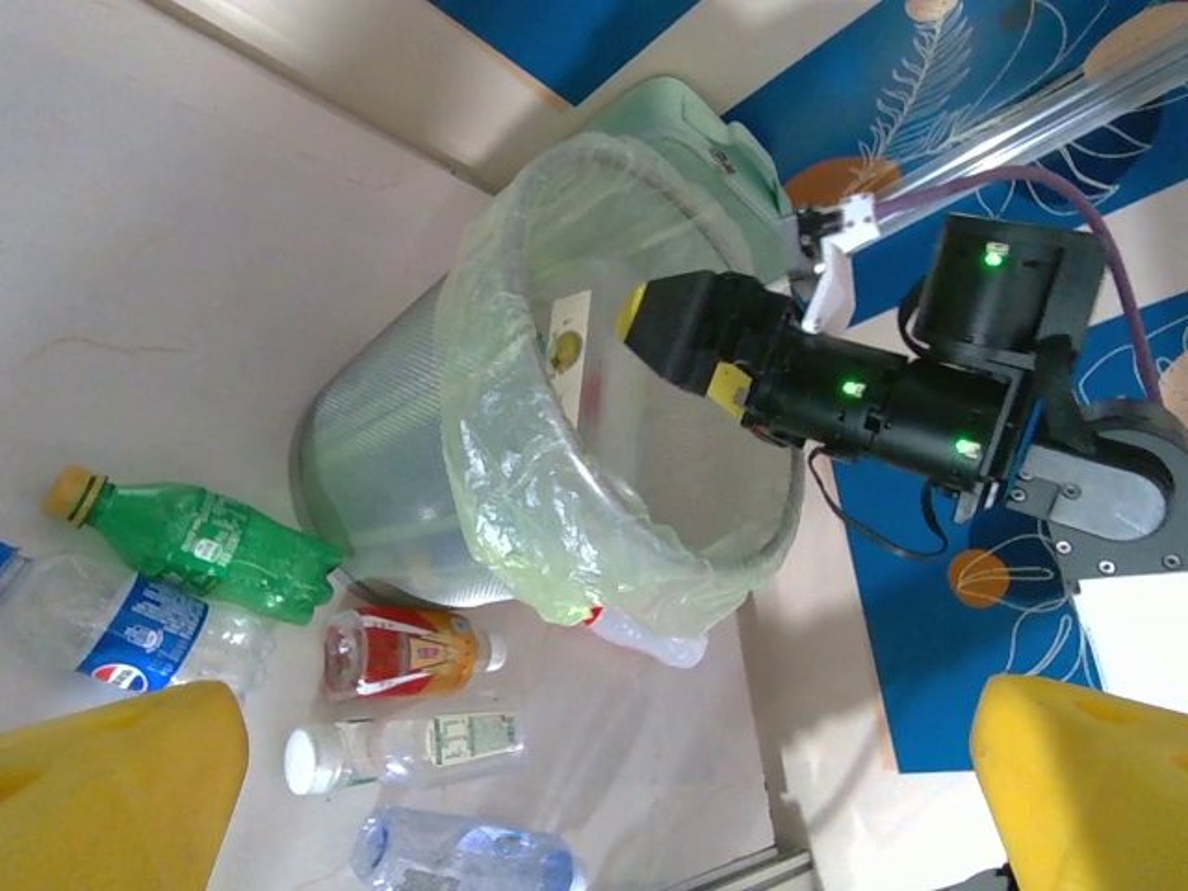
Q: Tell me how wide the green bottle located at <188, 537> is. (Unit: metres)
A: 0.055
Q: Could you estimate how far the green bottle located at <188, 537> is from the camera, in metres?
A: 0.408
Q: Please report the distance between the lens and the translucent whitish plastic bottle located at <80, 613>. (Unit: metres)
A: 0.364
